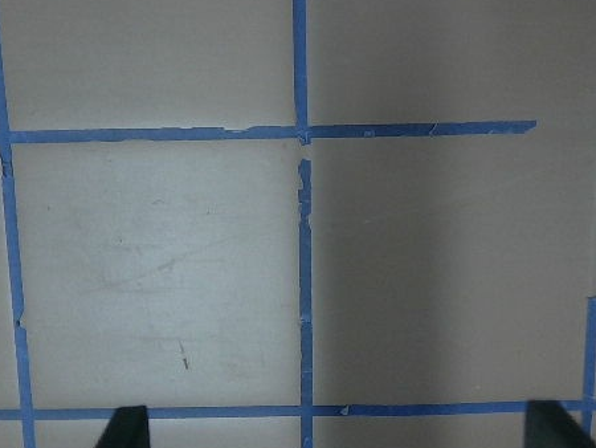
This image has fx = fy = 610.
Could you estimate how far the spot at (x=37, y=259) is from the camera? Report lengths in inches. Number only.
20.0
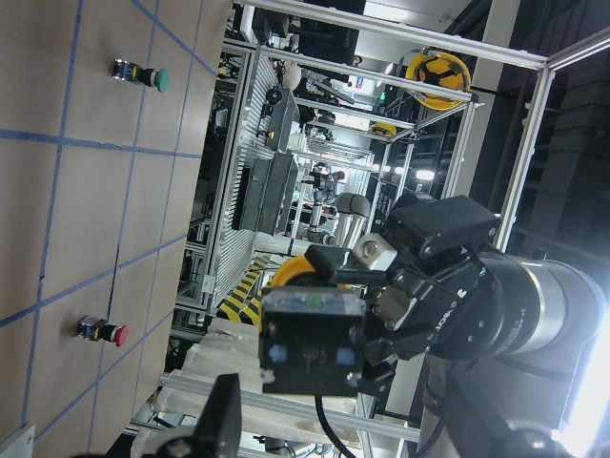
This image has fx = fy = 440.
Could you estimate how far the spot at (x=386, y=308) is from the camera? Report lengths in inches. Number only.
10.0
